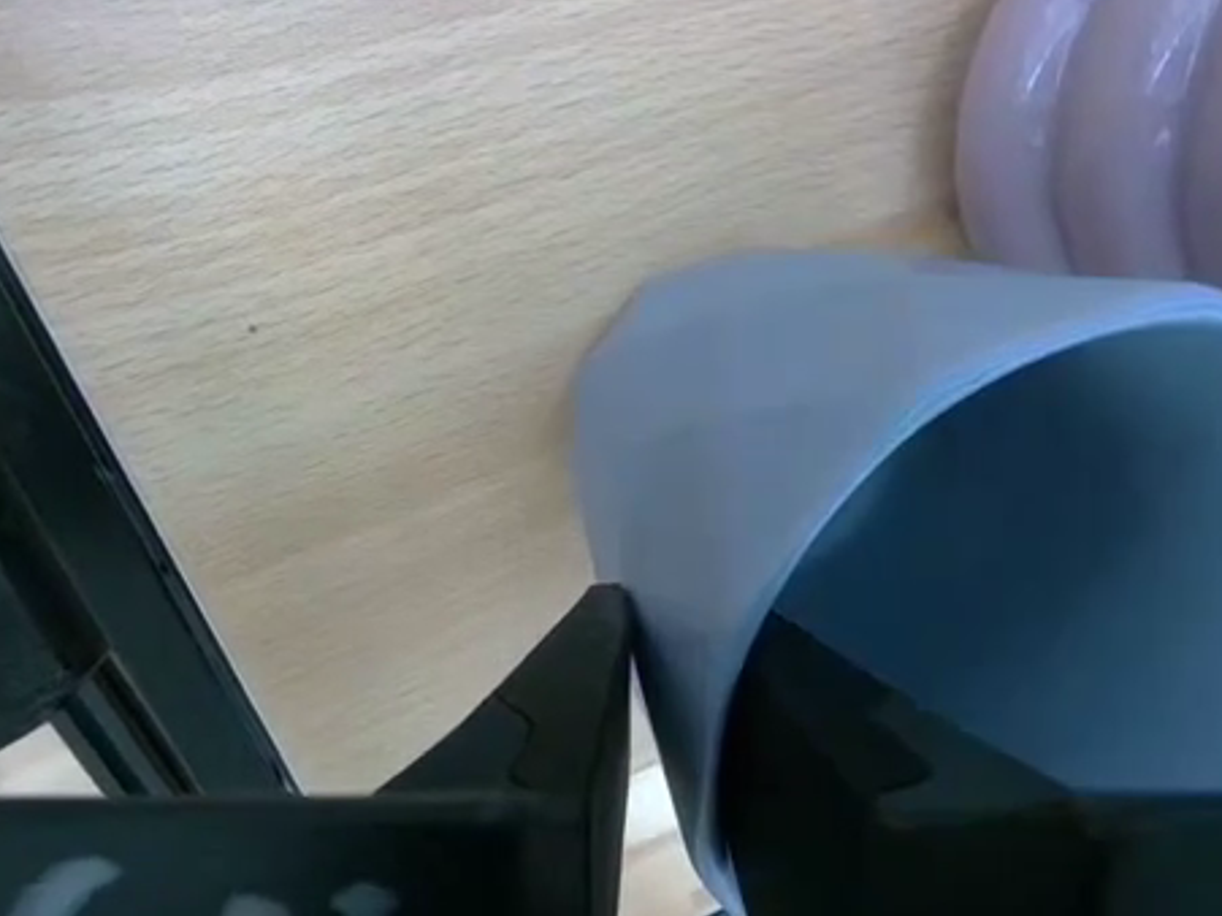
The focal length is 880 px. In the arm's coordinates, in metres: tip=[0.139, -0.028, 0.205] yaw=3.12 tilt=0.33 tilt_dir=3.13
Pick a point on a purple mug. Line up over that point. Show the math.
Purple mug: pixel (1220, 136)
Going straight down, the gripper lands at: (517, 453)
Error right in the picture: about 0.090 m
Error up in the picture: about 0.057 m
Picture right, in the arm's axes = (cos(yaw), sin(yaw)) = (cos(3.12), sin(3.12)) = (-1.000, 0.022)
Picture up, in the arm's axes = (-sin(yaw), cos(yaw)) = (-0.022, -1.000)
Move = error right * picture right + error up * picture up = 0.090 * (-1.000, 0.022) + 0.057 * (-0.022, -1.000) = (-0.091, -0.055) m
Target = tip + move = (0.139, -0.028) + (-0.091, -0.055) = (0.048, -0.083) m
Length of the move = sqrt((-0.091)^2 + (-0.055)^2) = 0.106 m
Lined up before moving (within 0.02 m)? 0.106 >= 0.02, so no
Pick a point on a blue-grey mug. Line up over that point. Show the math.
Blue-grey mug: pixel (1003, 489)
Going straight down, the gripper lands at: (517, 453)
Error right in the picture: about 0.072 m
Error up in the picture: about 0.002 m
Picture right, in the arm's axes = (cos(yaw), sin(yaw)) = (cos(3.12), sin(3.12)) = (-1.000, 0.022)
Picture up, in the arm's axes = (-sin(yaw), cos(yaw)) = (-0.022, -1.000)
Move = error right * picture right + error up * picture up = 0.072 * (-1.000, 0.022) + 0.002 * (-0.022, -1.000) = (-0.072, 0.000) m
Target = tip + move = (0.139, -0.028) + (-0.072, 0.000) = (0.067, -0.028) m
Length of the move = sqrt((-0.072)^2 + 0.000^2) = 0.072 m
Lined up before moving (within 0.02 m)? 0.072 >= 0.02, so no
